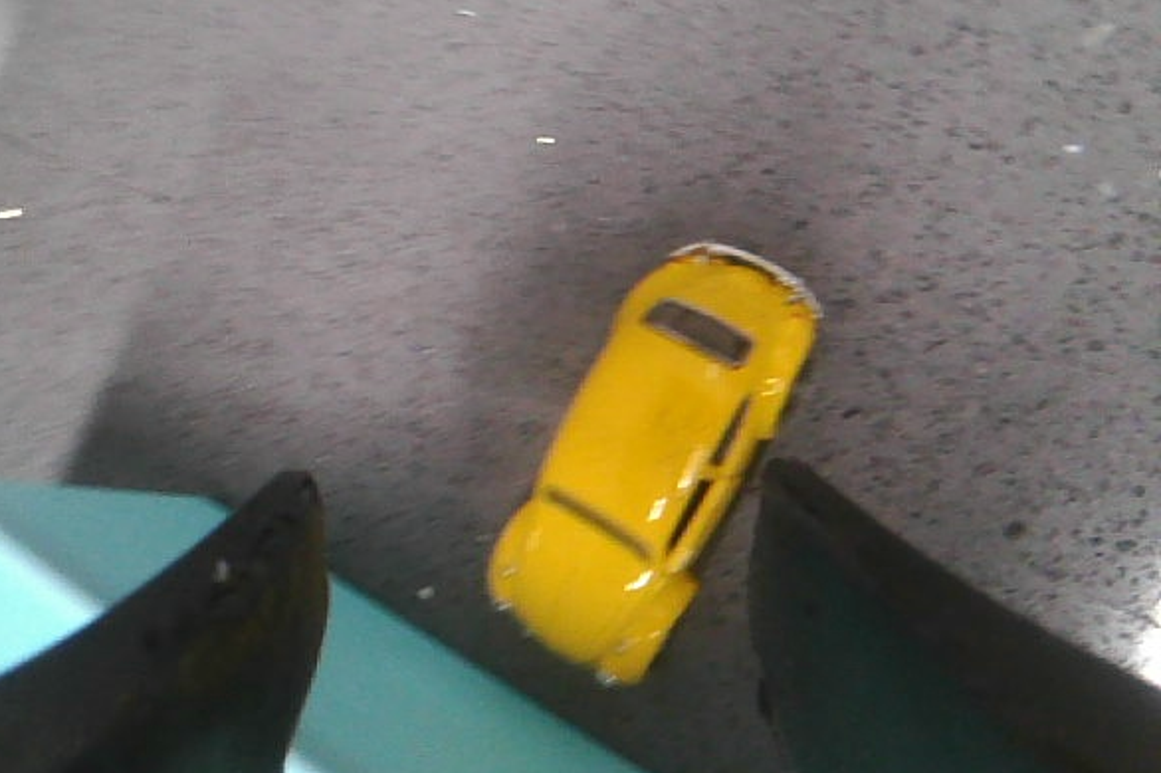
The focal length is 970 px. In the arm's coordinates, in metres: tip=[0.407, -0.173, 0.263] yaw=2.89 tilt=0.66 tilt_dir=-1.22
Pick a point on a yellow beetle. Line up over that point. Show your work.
Yellow beetle: pixel (682, 395)
Going straight down, the gripper lands at: (718, 537)
Error right in the picture ≈ -0.004 m
Error up in the picture ≈ 0.031 m
Picture right, in the arm's axes = (cos(yaw), sin(yaw)) = (cos(2.89), sin(2.89)) = (-0.969, 0.249)
Picture up, in the arm's axes = (-sin(yaw), cos(yaw)) = (-0.249, -0.969)
Move = error right * picture right + error up * picture up = -0.004 * (-0.969, 0.249) + 0.031 * (-0.249, -0.969) = (-0.004, -0.031) m
Goal = tip + move = (0.407, -0.173) + (-0.004, -0.031) = (0.403, -0.204) m
Distance to move = sqrt((-0.004)^2 + (-0.031)^2) = 0.031 m
Lined up before the move (within 0.02 m)? 0.031 >= 0.02, so no
